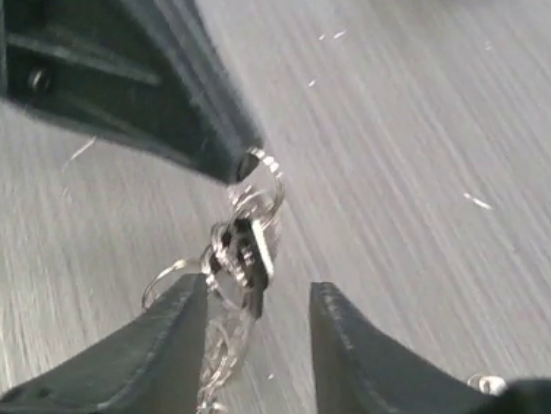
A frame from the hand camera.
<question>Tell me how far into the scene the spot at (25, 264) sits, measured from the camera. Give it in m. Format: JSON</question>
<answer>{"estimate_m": 0.34}</answer>
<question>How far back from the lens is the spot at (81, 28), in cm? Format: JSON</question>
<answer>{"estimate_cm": 17}</answer>
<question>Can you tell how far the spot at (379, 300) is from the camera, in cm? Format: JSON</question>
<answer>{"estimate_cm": 38}</answer>
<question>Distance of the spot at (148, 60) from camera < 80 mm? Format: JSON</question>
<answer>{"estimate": false}</answer>
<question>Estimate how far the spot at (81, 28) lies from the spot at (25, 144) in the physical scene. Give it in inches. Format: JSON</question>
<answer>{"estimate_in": 9}</answer>
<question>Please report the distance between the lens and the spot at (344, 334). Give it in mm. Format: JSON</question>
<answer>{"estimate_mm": 103}</answer>
